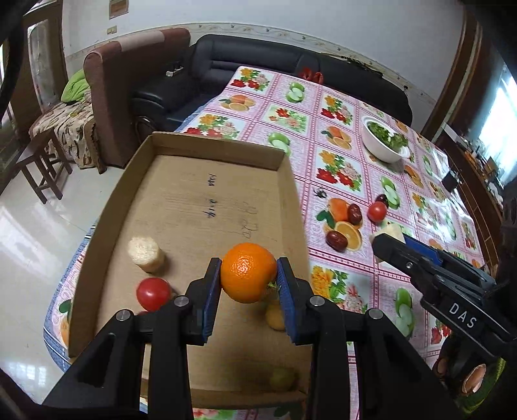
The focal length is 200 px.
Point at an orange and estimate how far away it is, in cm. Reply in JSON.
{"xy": [248, 266], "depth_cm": 10.3}
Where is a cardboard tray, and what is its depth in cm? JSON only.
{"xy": [203, 196], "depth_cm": 24.3}
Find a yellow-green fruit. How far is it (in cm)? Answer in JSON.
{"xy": [273, 311], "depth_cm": 15.9}
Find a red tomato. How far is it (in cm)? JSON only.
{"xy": [153, 290], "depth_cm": 14.0}
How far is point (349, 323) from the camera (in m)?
0.065
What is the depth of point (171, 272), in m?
0.180
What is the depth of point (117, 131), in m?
1.018
